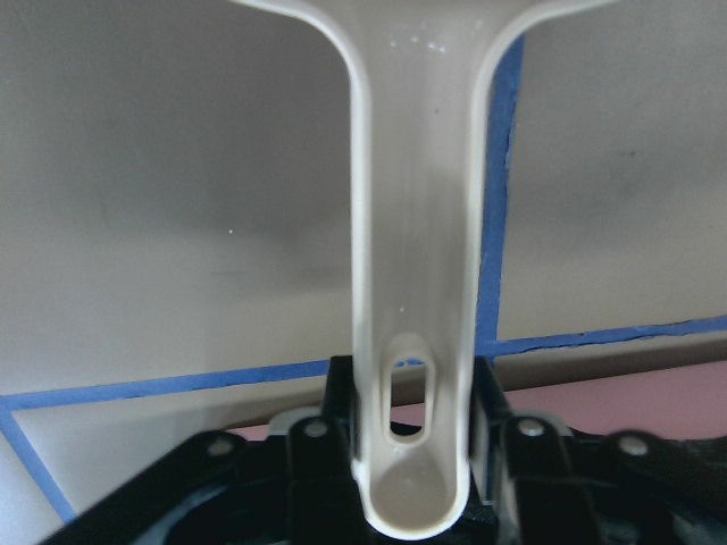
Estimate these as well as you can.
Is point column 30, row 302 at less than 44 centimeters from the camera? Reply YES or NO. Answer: YES.
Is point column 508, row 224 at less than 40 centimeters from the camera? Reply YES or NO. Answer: YES.
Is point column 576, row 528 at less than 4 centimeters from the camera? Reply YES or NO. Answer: NO.
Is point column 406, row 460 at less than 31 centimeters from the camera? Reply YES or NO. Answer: YES.
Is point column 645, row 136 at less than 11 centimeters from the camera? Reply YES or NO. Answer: NO.
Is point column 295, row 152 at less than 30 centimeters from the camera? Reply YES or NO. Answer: YES.
